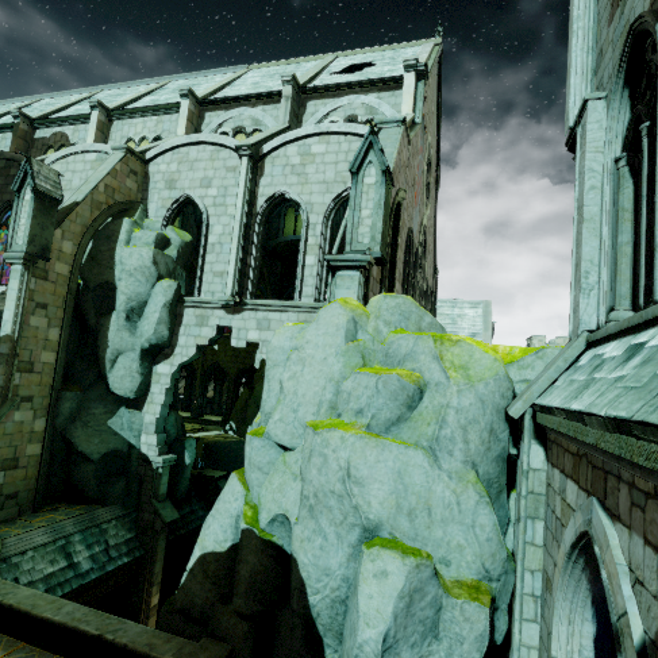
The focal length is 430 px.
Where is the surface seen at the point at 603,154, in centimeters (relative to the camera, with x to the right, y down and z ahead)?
(482, -306, 769)

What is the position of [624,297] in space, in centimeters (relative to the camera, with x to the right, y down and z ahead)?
(446, -46, 657)

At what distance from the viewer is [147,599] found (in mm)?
16538

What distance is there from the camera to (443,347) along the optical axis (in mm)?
8327

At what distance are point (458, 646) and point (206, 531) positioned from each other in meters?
6.36

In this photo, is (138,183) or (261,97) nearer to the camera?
(138,183)

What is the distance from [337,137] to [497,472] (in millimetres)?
14021

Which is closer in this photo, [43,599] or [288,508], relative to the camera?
[288,508]

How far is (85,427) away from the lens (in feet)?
54.4

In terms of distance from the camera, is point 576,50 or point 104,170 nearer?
point 576,50

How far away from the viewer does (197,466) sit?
26.6m

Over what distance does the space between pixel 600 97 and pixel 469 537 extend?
26.2 feet

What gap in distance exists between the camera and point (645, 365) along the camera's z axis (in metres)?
3.87

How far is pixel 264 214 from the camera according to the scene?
693 inches

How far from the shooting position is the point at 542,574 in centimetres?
687

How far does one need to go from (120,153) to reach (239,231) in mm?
6780

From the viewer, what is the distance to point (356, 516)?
23.5 ft

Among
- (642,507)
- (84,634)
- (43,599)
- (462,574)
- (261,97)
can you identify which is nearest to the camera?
(642,507)

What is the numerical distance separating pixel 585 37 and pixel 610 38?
1.17 m

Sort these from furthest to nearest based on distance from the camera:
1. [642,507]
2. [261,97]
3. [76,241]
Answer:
[261,97] > [76,241] > [642,507]

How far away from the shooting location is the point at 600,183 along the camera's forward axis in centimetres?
764

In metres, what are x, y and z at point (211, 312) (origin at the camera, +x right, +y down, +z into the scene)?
(-4.75, -0.64, 17.38)

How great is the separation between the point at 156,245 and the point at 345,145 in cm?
873
